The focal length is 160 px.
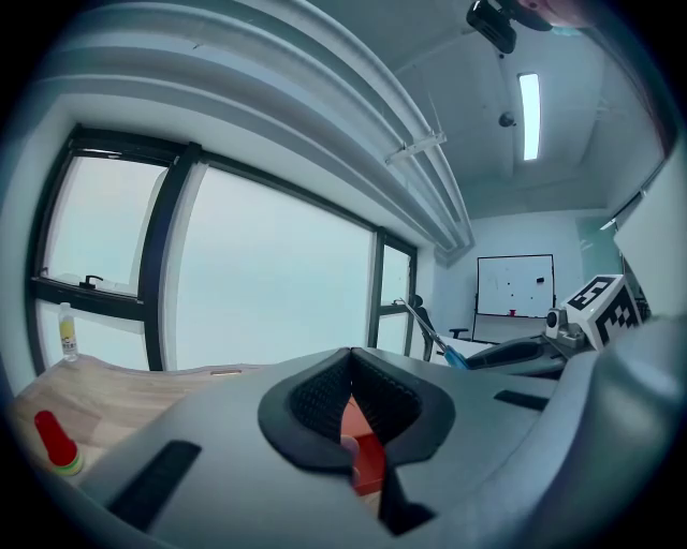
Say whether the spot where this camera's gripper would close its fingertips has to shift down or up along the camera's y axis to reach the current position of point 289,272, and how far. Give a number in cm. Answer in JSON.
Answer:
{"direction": "up", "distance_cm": 4.5}

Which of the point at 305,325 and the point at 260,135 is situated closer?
the point at 260,135

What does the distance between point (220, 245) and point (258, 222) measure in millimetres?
259

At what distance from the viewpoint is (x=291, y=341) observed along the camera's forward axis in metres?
1.029

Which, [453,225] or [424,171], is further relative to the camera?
[453,225]

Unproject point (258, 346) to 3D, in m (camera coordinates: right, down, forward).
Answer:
(-0.533, 0.465, 0.877)

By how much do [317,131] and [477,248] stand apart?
2910 millimetres

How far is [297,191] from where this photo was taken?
1.003 metres

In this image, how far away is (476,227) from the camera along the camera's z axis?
2354 millimetres

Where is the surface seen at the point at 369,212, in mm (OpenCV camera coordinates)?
(214, -505, 1334)

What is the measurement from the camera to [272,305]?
0.955 metres

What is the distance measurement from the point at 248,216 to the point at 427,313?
7.109ft

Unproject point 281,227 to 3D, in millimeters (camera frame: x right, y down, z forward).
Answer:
(-411, -287, 1002)

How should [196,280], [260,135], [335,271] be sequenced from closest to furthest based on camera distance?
[260,135], [196,280], [335,271]

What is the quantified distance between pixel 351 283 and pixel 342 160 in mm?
968

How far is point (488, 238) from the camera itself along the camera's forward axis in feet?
7.175

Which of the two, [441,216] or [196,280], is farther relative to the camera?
[441,216]

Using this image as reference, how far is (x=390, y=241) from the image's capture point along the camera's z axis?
1.737m

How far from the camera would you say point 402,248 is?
191.9 cm

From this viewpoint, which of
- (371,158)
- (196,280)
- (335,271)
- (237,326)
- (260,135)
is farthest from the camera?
(335,271)

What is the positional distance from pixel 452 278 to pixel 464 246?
609 mm

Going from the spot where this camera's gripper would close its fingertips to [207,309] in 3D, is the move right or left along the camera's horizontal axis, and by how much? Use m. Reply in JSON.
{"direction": "left", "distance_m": 0.736}

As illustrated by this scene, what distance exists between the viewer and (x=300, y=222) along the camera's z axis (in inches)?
43.02

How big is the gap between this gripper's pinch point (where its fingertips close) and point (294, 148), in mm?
940

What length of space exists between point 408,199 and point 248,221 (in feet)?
4.477

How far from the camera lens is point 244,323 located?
833 millimetres

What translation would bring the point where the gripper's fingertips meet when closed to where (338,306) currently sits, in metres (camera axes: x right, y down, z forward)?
(-0.058, 0.234, 1.213)
